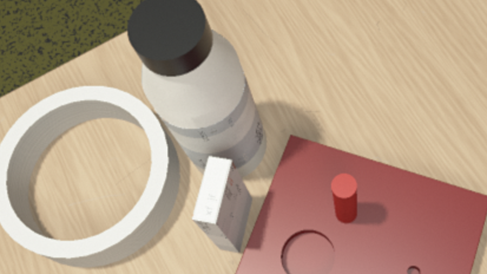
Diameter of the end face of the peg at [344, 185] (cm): 1.1
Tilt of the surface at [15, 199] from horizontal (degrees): 90
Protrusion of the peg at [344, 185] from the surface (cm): 4.3
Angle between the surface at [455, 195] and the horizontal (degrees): 0
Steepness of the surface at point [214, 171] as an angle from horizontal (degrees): 0
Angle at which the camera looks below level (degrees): 66
